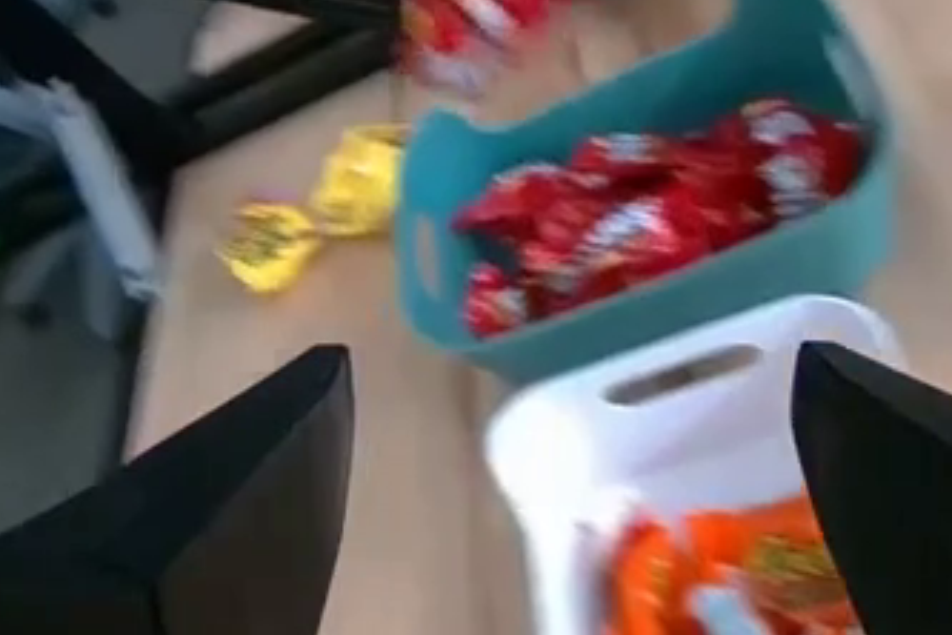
range to the light teal bin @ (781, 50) from gripper tips - 35 centimeters
